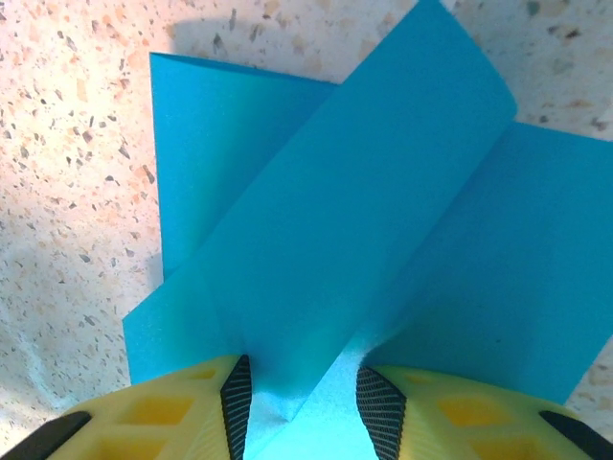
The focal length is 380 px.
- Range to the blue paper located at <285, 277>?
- 7.8 centimetres.
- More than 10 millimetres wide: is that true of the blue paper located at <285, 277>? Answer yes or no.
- Yes.
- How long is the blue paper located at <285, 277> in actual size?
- 8.1 centimetres.
